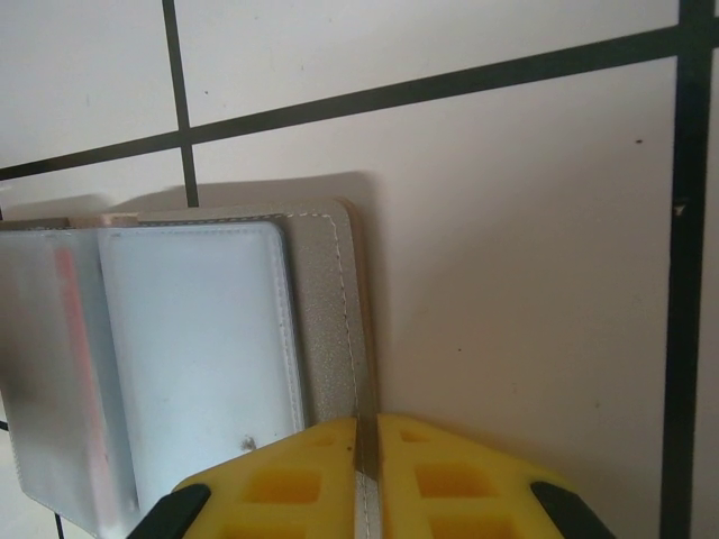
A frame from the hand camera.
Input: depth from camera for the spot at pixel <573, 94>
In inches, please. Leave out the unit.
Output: 2.6
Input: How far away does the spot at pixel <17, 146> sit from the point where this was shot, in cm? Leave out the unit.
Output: 14.3
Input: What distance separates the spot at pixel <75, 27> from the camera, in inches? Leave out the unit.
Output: 4.7
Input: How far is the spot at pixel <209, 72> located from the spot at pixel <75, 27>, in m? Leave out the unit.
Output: 0.052
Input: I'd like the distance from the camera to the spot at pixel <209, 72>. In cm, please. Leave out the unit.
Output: 9.9
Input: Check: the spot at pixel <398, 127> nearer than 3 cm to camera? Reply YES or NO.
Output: NO
